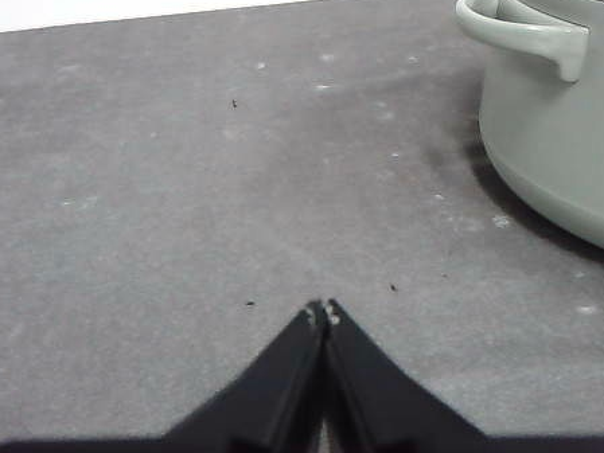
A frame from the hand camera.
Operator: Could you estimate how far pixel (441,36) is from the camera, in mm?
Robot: about 610 millimetres
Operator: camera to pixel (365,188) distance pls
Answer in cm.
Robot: about 39.2 centimetres
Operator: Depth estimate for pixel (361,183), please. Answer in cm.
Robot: about 39.7 centimetres
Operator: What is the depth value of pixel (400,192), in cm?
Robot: about 38.5 centimetres
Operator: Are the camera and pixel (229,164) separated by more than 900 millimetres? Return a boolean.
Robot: false
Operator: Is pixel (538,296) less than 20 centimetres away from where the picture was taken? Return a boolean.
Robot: false
